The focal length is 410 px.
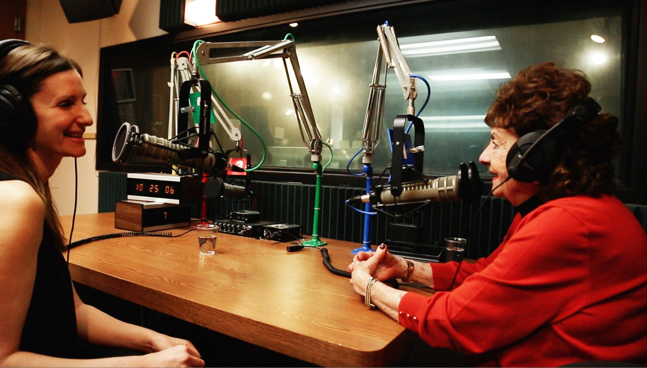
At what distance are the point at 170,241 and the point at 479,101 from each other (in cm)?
149

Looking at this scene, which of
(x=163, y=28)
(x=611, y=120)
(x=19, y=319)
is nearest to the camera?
(x=19, y=319)

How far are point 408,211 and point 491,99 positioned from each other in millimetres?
831

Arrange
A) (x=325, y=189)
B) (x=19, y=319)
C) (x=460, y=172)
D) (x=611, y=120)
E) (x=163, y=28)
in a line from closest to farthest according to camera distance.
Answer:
(x=19, y=319)
(x=611, y=120)
(x=460, y=172)
(x=325, y=189)
(x=163, y=28)

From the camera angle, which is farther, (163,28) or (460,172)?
(163,28)

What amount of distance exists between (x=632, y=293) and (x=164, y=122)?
9.84 feet

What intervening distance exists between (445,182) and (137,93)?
2.89 metres

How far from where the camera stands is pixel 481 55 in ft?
6.29

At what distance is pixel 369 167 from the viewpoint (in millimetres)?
1628

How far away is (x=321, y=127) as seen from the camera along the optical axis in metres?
2.33

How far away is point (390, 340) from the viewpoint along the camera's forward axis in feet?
2.59

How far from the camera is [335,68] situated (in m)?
2.31

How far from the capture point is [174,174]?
6.84 ft

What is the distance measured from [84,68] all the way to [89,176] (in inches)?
36.4

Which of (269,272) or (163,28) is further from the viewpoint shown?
(163,28)

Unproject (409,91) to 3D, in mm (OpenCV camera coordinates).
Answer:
(284, -305, 1367)

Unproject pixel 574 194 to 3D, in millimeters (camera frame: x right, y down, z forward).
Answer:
(529, 22, 869)

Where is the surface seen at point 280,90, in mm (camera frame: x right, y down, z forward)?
(-260, -569, 2508)

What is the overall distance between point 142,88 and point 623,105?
10.1 feet

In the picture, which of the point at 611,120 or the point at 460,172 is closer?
the point at 611,120

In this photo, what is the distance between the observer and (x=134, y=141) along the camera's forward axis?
3.96ft

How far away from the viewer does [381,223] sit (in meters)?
1.92

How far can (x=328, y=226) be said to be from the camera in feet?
6.82
